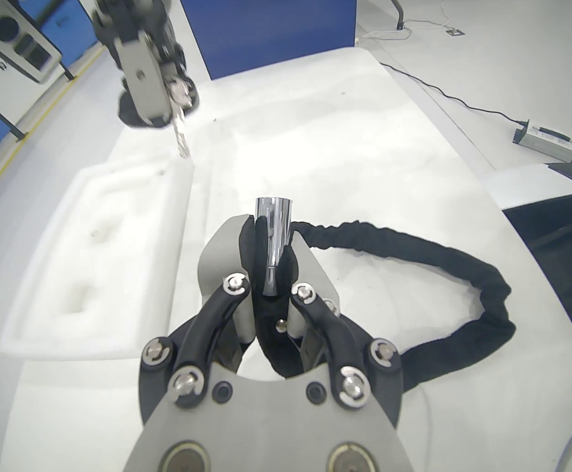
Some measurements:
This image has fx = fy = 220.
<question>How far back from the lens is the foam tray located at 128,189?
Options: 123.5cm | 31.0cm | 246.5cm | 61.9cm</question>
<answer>31.0cm</answer>
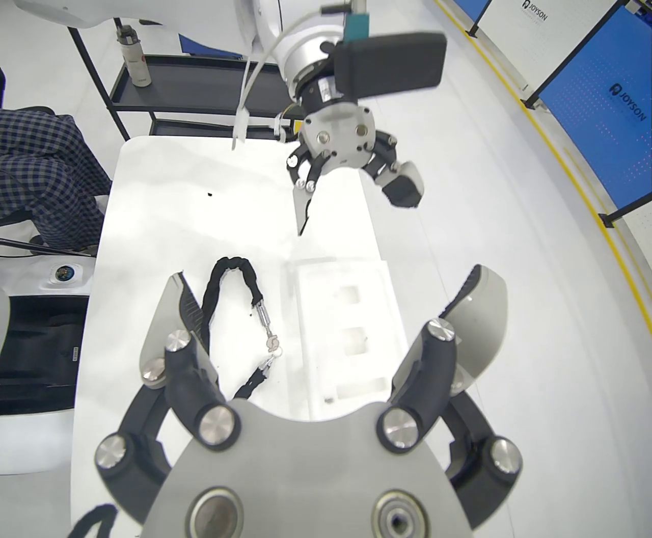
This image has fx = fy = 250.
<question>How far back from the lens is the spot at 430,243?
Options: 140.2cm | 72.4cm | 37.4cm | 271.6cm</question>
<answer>140.2cm</answer>
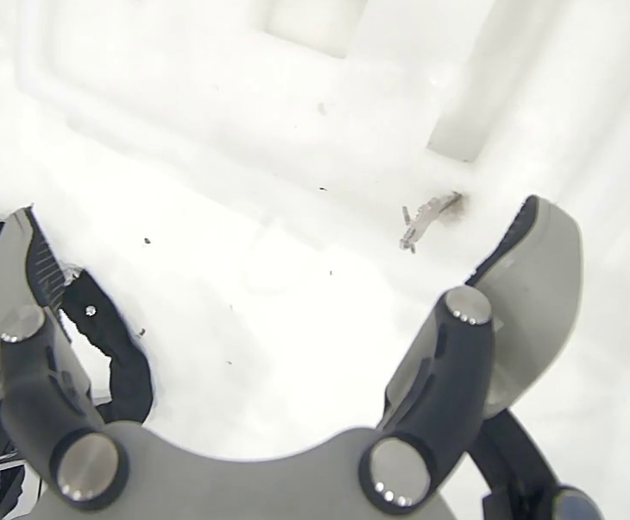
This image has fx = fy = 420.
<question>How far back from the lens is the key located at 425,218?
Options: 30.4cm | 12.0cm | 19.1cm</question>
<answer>19.1cm</answer>
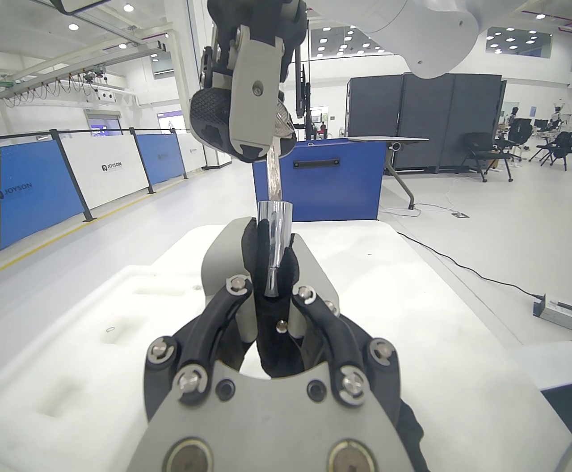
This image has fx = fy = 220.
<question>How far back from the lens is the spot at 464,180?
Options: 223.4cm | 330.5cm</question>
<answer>330.5cm</answer>
